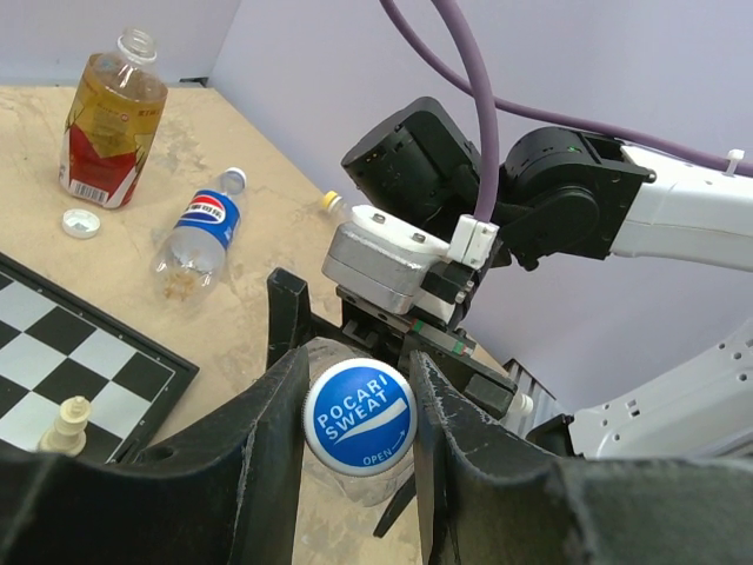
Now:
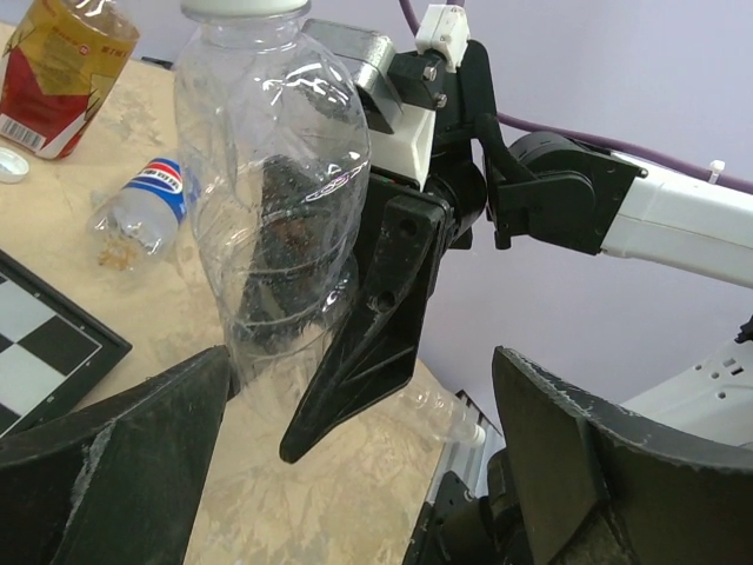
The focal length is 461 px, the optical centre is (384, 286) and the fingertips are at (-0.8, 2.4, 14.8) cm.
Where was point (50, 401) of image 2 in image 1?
[142, 424]
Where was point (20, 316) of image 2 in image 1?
[110, 357]
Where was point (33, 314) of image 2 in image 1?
[120, 354]
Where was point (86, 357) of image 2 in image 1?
[164, 383]
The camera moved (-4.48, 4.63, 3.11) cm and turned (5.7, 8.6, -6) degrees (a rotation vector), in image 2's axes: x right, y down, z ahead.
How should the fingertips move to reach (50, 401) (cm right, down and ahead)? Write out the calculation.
Match in image 1: (142, 424)
Lens distortion: small
Without the rotation = (142, 424) rotated by (-5.7, -8.6, 6) degrees = (16, 459)
Disparity in y = 459 − 401 = 58 px
Pixels from centre = 459 − 286 = 173 px
Depth = (focal length × move down − pixels from centre × move ahead) / disparity = (461 × 4.63 − 173 × 3.11) / 58 = (2134.43 − 538.03) / 58 = 1596.4 / 58 = 27.5 cm
Right of the camera ≈ -20.3 cm
Down from the camera ≈ 7.0 cm
From the fingertips = (right, down, depth) − fingertips = (-20.3, 7.0, 27.5) − (-0.8, 2.4, 14.8) = (-19.5, 4.6, 12.7) cm
Between the fingers? no
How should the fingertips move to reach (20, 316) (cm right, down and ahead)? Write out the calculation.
Match in image 1: (110, 357)
Lens distortion: small
Without the rotation = (110, 357) rotated by (-5.7, -8.6, 6) degrees = (-10, 379)
Disparity in y = 379 − 316 = 63 px
Pixels from centre = 379 − 286 = 93 px
Depth = (focal length × move down − pixels from centre × move ahead) / disparity = (461 × 4.63 − 93 × 3.11) / 63 = (2134.43 − 289.23) / 63 = 1845.2 / 63 = 29.3 cm
Right of the camera ≈ -23.5 cm
Down from the camera ≈ 1.9 cm
From the fingertips = (right, down, depth) − fingertips = (-23.5, 1.9, 29.3) − (-0.8, 2.4, 14.8) = (-22.7, -0.5, 14.5) cm
Between the fingers? no
